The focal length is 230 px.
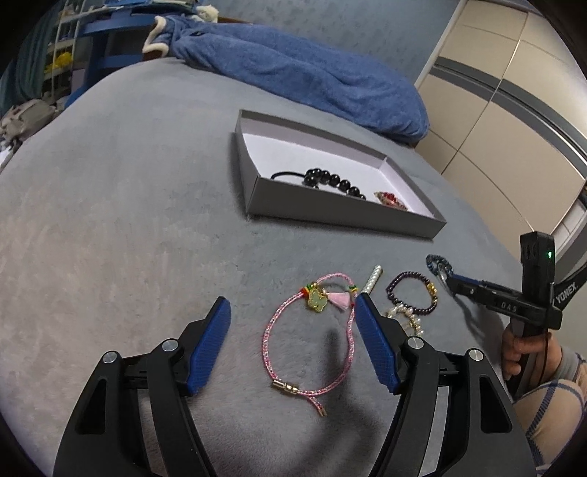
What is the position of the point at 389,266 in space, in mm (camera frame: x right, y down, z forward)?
(95, 23, 209)

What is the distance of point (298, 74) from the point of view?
29.53 inches

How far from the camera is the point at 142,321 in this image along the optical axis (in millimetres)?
93

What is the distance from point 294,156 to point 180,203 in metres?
0.186

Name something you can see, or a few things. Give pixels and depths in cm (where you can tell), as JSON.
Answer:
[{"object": "blue blanket", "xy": [312, 73], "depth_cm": 76.1}, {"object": "dark purple bead bracelet", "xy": [394, 286]}, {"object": "pink cord bracelet", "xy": [317, 301]}, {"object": "pearl clip", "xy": [372, 280], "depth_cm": 17.8}]

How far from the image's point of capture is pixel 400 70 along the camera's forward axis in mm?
1404

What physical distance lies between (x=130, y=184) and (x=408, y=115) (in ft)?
3.716

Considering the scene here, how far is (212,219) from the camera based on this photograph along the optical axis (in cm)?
16.3

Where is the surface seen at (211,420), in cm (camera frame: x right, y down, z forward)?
(-3.8, 8.1, 7.4)

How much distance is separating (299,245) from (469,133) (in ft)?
5.729

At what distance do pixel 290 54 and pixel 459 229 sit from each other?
1.025 m

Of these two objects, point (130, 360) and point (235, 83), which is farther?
point (235, 83)

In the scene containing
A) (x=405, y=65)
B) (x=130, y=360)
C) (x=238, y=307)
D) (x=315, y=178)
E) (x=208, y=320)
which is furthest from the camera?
(x=405, y=65)

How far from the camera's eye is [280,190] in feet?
0.550

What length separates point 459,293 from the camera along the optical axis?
0.710ft

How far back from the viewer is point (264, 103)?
49.7 cm

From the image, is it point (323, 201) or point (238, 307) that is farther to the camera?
point (323, 201)

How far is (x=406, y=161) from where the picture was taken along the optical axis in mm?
704
